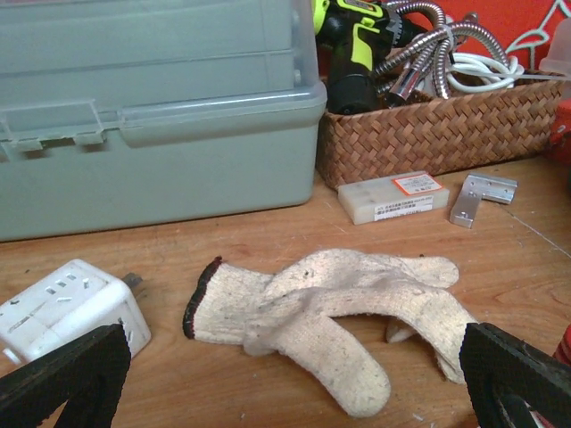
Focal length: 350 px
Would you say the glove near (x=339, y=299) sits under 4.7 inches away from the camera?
Nope
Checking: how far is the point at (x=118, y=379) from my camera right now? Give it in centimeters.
9.1
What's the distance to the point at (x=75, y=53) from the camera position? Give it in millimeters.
250
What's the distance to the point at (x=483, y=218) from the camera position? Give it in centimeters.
32.3
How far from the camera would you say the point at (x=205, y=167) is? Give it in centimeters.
30.6
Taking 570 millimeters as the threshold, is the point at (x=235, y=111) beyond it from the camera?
Nope
